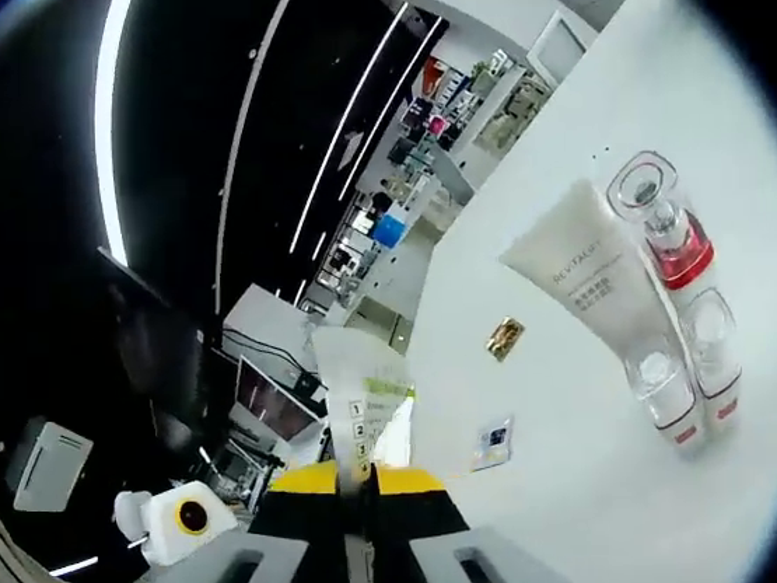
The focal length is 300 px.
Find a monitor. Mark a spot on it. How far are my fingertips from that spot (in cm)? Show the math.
Where the fingertips would meet: pixel (384, 452), depth ≈ 12.8 cm
Monitor: pixel (261, 395), depth ≈ 71.8 cm
Ahead = object depth - fingertip depth = 71.8 - 12.8 = 59.0 cm
Right of the fingertips ≈ -26.5 cm
Down from the fingertips ≈ 10.9 cm
Distance = √(ahead² + right² + down²) = √(59.0² + (-26.5)² + 10.9²) = 65.6 cm
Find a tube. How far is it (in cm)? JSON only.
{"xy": [576, 254], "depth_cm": 10.1}
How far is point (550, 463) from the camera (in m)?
0.217
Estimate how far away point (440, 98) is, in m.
3.812
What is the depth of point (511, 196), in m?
0.618
